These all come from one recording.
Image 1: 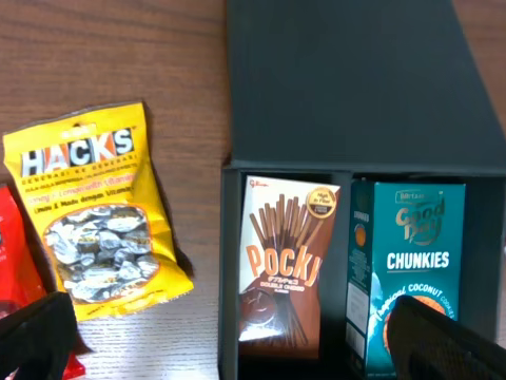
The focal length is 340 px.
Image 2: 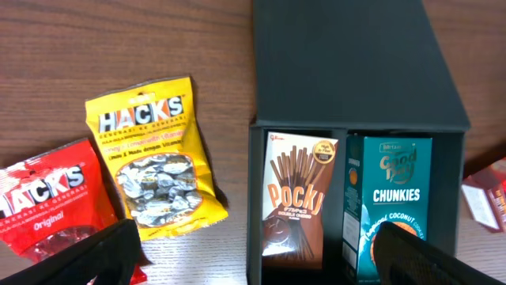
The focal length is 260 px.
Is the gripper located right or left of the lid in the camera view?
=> left
